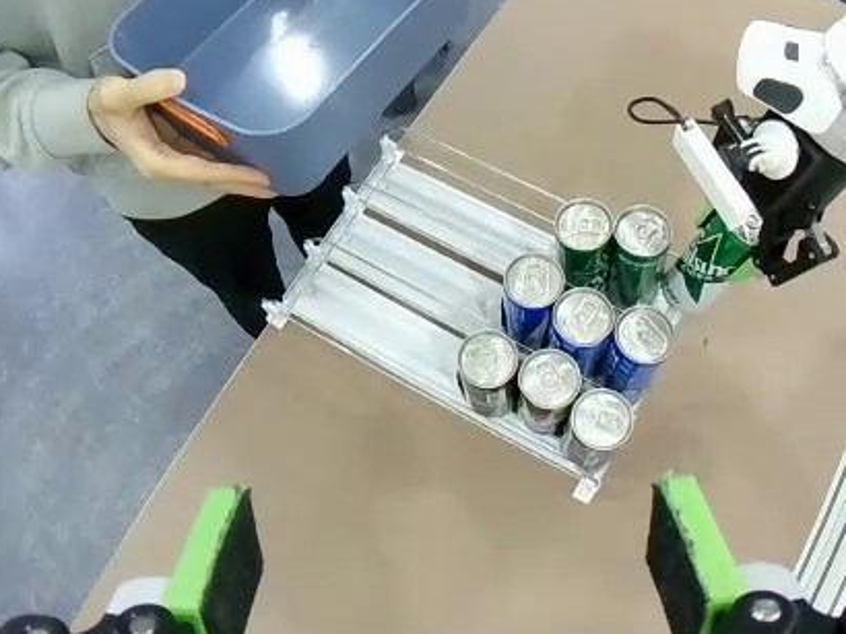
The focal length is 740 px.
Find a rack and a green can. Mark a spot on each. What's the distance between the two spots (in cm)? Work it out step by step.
Rack: at (399, 283), depth ≈ 77.7 cm
Green can: at (642, 236), depth ≈ 62.9 cm
Difference in the image plane ≈ 22.5 cm
Depth difference = 77.7 - 62.9 = 14.8 cm
Total distance = √(difference in the image plane² + depth difference²) = √(22.5² + 14.8²) = 26.9 cm
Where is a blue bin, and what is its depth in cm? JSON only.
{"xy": [298, 21], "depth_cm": 64.0}
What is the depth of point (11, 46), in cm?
55.6
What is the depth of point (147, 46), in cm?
55.4
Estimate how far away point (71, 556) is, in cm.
151.1
